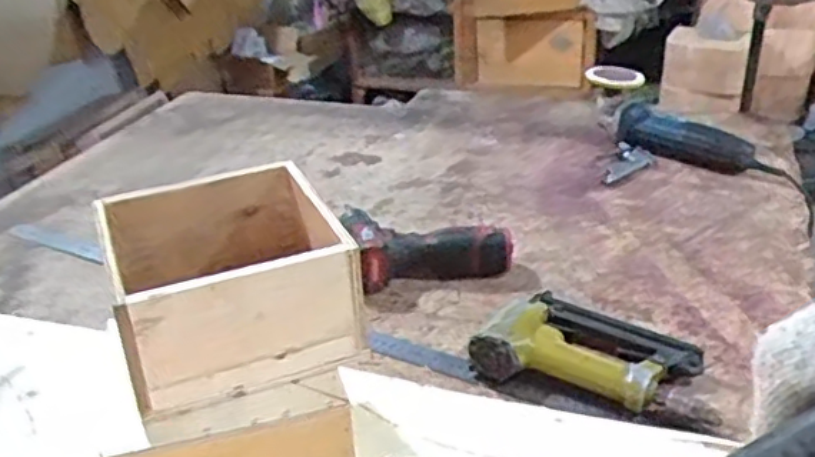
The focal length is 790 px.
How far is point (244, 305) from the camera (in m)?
0.565
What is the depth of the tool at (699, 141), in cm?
116.7
